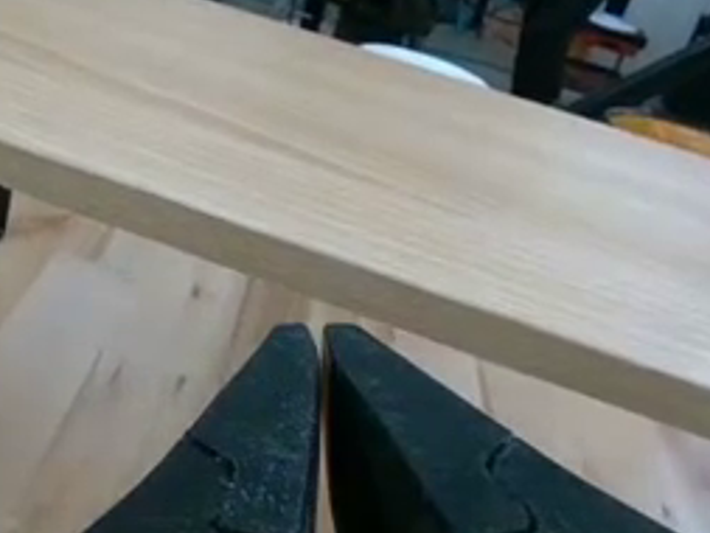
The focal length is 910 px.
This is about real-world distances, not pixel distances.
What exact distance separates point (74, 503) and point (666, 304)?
207 mm

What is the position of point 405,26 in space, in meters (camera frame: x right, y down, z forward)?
(0.038, -0.190, 0.719)

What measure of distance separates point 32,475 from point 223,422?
0.273 meters

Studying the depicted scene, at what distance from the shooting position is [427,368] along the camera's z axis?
1.583ft

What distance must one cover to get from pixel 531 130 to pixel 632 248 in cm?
9.5

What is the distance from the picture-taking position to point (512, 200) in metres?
0.275

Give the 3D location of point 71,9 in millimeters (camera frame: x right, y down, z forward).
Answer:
(-106, -96, 323)

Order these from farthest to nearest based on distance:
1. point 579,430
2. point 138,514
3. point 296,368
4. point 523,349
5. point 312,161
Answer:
point 579,430 → point 312,161 → point 523,349 → point 296,368 → point 138,514

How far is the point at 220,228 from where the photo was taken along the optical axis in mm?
207

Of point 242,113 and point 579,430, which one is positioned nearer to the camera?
point 242,113

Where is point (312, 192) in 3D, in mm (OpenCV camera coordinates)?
(-12, -19, 236)

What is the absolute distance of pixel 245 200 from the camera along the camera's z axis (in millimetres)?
218

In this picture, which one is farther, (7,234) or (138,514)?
(7,234)

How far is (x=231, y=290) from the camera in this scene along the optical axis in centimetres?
48.3

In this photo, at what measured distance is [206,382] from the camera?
1.321 feet

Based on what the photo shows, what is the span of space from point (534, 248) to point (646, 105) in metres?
0.644

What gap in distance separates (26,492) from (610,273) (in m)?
0.209

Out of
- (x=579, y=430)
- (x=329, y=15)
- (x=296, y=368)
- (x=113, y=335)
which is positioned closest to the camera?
(x=296, y=368)

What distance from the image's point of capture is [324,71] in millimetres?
344

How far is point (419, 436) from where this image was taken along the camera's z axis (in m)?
0.077

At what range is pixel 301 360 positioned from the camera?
9.4 centimetres

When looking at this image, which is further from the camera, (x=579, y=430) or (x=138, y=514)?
(x=579, y=430)

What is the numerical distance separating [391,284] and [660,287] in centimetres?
8.2
